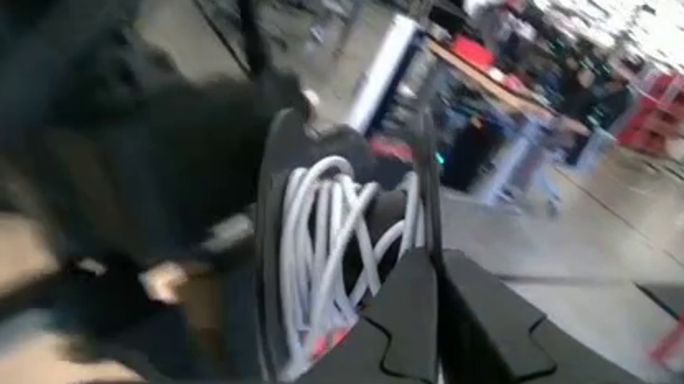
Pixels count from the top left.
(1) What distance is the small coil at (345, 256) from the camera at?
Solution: 4.8 inches.
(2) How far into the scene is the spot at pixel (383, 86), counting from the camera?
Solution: 107.5 inches.
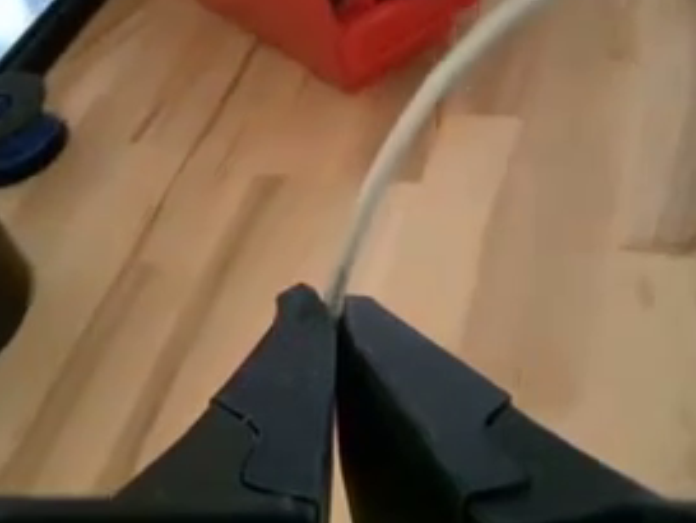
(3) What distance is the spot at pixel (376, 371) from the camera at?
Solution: 3.2 inches.
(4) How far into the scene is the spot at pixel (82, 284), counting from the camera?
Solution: 15.8 inches.
